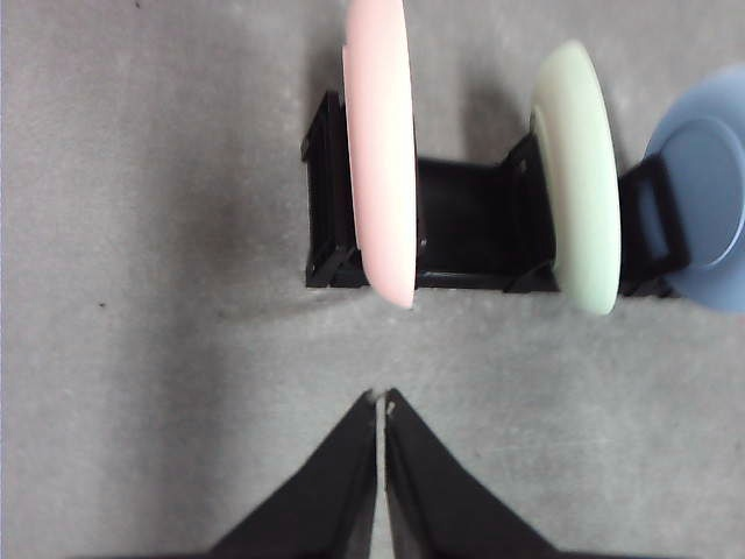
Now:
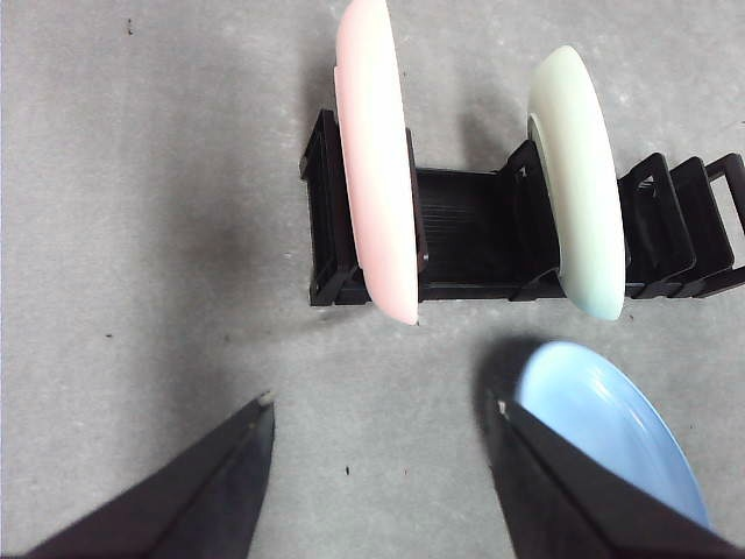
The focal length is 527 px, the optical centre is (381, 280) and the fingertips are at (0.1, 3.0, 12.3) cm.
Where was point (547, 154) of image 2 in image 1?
[549, 150]
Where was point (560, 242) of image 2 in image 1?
[556, 237]
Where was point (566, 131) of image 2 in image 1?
[569, 129]
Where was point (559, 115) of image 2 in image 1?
[562, 113]
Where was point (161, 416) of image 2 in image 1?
[151, 388]
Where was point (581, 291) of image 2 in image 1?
[575, 287]
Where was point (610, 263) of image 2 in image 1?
[605, 261]
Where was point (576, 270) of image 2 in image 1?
[571, 266]
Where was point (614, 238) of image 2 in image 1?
[610, 236]
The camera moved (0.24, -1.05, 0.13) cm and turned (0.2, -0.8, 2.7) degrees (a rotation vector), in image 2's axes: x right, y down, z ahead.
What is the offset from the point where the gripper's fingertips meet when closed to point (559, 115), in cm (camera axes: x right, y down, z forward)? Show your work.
Match in image 1: (562, 113)
Lens distortion: small
Corrected for the turn = (562, 113) rotated by (-0.2, 0.8, -2.7) degrees = (562, 106)
Disparity in y = 106 - 115 = -9 px, too small to triangulate
Depth ≈ 31.9 cm
Right of the camera = (x - centre x) · depth / focal length = (559 - 381) · 31.9 / 527 = 10.8 cm
Down from the camera = (y - centre y) · depth / focal length = (115 - 280) · 31.9 / 527 = -10.0 cm
Offset = (right, down, depth) - fingertips = (10.8, -10.0, 31.9) - (0.1, 3.0, 12.3) = (10.7, -13.0, 19.6) cm
Would closing now pinch that exact spot? no
